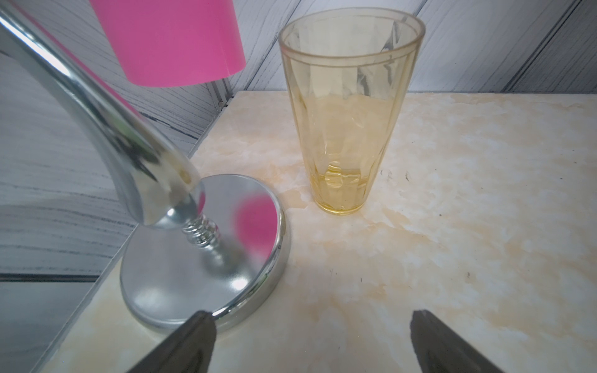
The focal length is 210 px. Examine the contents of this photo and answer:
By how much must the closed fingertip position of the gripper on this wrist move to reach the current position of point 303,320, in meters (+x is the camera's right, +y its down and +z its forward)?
(0.000, 0.037, 0.058)

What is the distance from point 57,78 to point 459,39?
1.368 ft

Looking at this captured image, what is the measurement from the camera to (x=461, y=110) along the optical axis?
291 mm

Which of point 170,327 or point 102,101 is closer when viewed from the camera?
point 102,101

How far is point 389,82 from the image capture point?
0.361 feet

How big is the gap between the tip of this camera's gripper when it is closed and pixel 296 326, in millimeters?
69

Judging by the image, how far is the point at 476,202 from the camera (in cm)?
20.4

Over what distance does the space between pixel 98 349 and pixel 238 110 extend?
299 millimetres

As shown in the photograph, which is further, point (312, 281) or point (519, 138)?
point (519, 138)

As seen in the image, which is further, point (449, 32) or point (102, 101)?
point (449, 32)

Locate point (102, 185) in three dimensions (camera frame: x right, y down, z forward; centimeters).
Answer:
(-22.6, -0.8, 23.4)

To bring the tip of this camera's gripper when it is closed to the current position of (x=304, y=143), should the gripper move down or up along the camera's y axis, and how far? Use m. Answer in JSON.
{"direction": "up", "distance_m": 0.085}

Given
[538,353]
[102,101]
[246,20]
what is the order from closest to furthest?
[102,101] < [538,353] < [246,20]

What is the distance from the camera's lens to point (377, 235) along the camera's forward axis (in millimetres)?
189

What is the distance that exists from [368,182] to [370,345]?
0.366 ft

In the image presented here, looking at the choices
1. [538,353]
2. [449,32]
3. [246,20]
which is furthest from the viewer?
[246,20]

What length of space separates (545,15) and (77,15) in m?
0.525

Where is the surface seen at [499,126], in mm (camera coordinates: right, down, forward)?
(249, -80, 265)

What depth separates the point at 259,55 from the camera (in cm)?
37.3

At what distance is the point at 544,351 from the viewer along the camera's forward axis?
135 millimetres

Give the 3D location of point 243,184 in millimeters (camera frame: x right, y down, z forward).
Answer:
(-60, -8, 211)

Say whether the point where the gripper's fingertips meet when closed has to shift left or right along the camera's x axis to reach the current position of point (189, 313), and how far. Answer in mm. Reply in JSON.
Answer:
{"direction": "left", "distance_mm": 77}

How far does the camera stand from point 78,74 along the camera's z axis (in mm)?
80

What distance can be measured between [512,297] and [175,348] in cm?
21.8

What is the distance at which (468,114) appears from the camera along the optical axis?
28.5 cm

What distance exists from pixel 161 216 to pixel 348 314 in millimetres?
140

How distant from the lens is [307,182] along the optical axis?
0.753 ft
